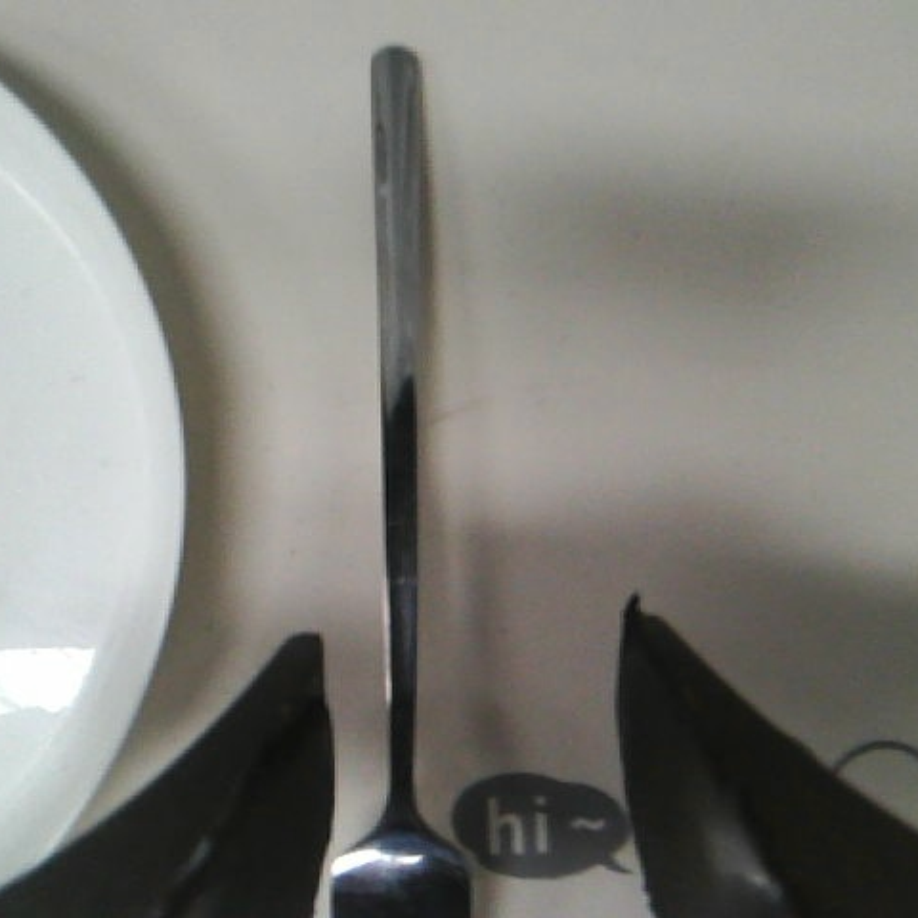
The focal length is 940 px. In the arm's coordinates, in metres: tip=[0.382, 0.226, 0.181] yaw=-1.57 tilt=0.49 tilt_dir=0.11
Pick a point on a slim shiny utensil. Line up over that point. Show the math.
Slim shiny utensil: pixel (402, 871)
Where the gripper would land: (499, 651)
Gap right in the image ~ -0.017 m
Gap up in the image ~ -0.034 m
Image right, in the arm's axes = (cos(yaw), sin(yaw)) = (cos(-1.57), sin(-1.57)) = (0.001, -1.000)
Image up, in the arm's axes = (-sin(yaw), cos(yaw)) = (1.000, 0.001)
Move = gap right * image right + gap up * image up = -0.017 * (0.001, -1.000) + (-0.034) * (1.000, 0.001) = (-0.034, 0.017) m
Target = tip + move = (0.382, 0.226) + (-0.034, 0.017) = (0.348, 0.243) m
Length of the move = sqrt((-0.034)**2 + 0.017**2) = 0.038 m
Lined up before the move (within 0.02 m)? 0.038 >= 0.02, so no
